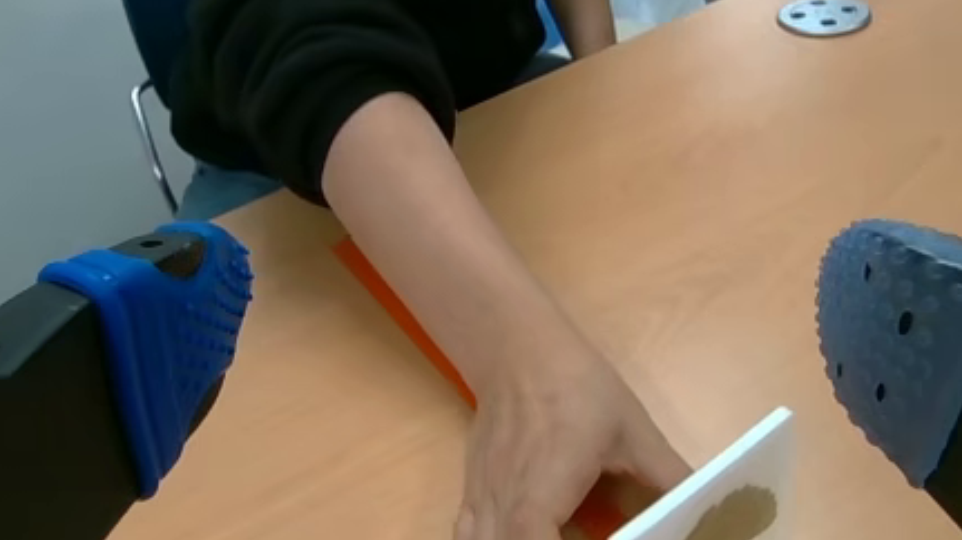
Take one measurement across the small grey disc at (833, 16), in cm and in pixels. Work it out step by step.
Real span ≈ 7.7 cm
Endpoints: (777, 16), (871, 16)
Span in the image = 871 - 777 = 94 px
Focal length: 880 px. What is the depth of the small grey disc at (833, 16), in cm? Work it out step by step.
Distance = focal length · real span / span in the image = 880 · 7.7 / 94 = 72.1 cm
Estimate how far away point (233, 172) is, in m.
0.861
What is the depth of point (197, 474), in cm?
45.4
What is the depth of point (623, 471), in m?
0.377
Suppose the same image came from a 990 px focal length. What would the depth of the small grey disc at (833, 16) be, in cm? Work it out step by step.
Distance = focal length · real span / span in the image = 990 · 7.7 / 94 = 81.1 cm
